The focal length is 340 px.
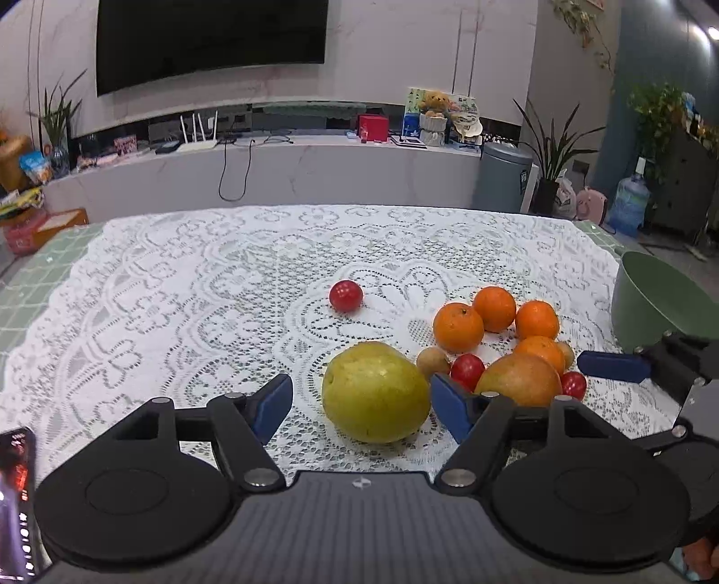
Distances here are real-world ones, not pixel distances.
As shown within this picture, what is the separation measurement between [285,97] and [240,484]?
1.81 meters

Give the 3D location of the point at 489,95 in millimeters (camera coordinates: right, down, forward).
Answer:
(735, -1178, 1564)

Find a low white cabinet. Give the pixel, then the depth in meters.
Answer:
[292,166], 1.442 meters

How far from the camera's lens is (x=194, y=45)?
3.637 feet

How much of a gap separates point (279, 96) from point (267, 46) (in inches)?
11.90

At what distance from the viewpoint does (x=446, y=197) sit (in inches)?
64.82

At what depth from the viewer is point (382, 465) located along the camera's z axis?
201mm

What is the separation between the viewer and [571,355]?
261mm

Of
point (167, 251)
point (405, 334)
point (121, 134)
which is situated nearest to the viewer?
point (405, 334)

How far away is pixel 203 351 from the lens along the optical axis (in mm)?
266

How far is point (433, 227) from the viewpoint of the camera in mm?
497

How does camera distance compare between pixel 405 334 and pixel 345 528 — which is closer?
pixel 345 528

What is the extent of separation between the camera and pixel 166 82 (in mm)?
1251

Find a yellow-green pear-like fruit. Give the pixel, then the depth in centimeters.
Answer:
(375, 390), 18.6 centimeters

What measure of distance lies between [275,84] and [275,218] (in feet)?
4.48

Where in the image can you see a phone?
[16,494]

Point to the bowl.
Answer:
(652,305)

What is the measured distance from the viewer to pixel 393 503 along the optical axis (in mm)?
54

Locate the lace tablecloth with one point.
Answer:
(179, 314)

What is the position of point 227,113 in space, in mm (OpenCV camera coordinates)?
(-691, -961, 1430)

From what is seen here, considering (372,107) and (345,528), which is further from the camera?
(372,107)

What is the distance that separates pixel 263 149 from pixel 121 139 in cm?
95.6
